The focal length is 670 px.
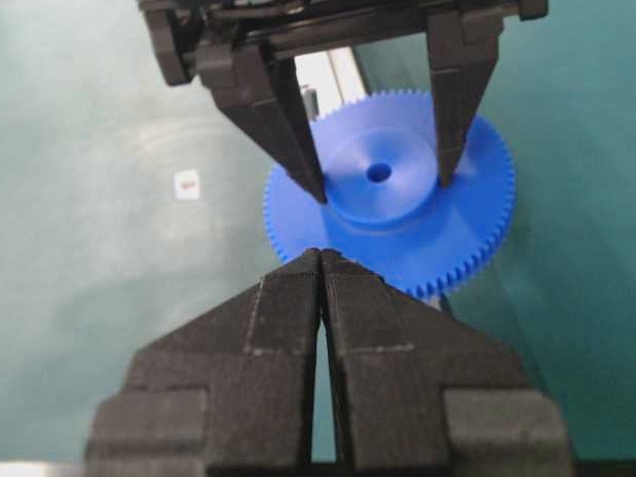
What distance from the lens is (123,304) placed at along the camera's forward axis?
1.369 ft

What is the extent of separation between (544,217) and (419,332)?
346 millimetres

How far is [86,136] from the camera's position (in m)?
0.543

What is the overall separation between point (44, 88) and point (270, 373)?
587mm

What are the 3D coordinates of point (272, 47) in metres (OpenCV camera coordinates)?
(-0.015, -0.065, 0.228)

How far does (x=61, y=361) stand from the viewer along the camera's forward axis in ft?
1.289

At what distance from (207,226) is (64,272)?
0.099 metres

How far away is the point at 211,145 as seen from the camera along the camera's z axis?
0.515 metres

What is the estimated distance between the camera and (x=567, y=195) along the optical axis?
43.2 cm

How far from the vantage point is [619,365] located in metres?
0.346

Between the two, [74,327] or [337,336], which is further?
[74,327]

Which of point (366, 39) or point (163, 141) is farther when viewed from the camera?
point (163, 141)

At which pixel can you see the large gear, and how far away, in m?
(404,239), 0.274 m

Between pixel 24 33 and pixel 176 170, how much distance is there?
30.6cm

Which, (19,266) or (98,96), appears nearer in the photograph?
(19,266)

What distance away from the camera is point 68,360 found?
15.47 inches

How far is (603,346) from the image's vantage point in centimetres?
35.5

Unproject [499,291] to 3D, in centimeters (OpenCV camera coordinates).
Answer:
(10.5, 3.1, 38.7)
